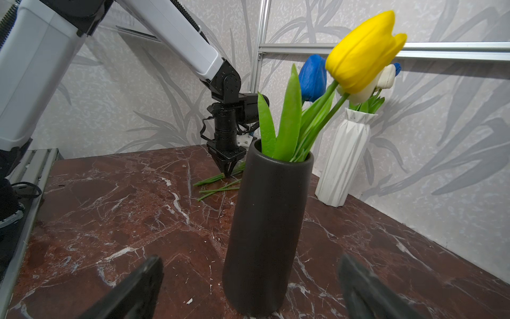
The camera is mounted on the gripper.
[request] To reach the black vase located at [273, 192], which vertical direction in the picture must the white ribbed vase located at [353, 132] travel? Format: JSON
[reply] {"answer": "down"}
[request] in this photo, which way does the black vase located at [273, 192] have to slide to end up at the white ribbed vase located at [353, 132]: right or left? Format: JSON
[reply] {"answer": "right"}
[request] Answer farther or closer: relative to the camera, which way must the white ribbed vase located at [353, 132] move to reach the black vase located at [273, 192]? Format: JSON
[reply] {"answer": "closer"}
